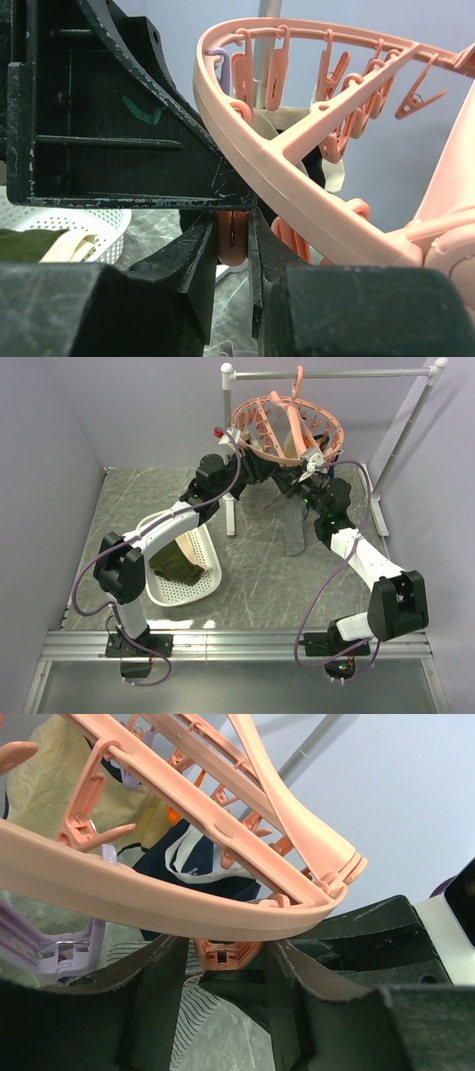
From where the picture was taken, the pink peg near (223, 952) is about 15.1 cm away.
